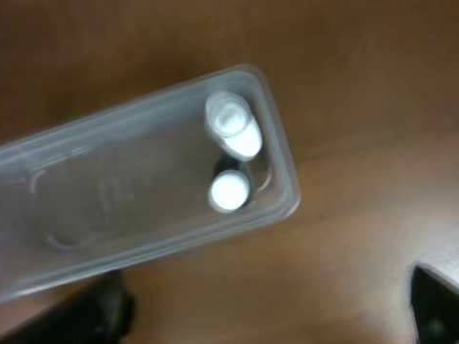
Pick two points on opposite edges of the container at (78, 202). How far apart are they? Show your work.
Physical size ≈ 18.3 cm
Edge pixels: (93, 115), (137, 262)
Size in the image = √((137 − 93)² + (262 − 115)²) = 153 px
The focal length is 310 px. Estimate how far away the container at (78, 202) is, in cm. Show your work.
Depth = focal length × physical size / size in the image = 310 × 18.3 / 153 = 37.1 cm
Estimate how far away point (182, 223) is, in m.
0.375
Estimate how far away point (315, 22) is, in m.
0.348
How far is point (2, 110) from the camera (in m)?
0.370
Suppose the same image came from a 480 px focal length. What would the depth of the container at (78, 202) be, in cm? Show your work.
Depth = focal length × physical size / size in the image = 480 × 18.3 / 153 = 57.4 cm
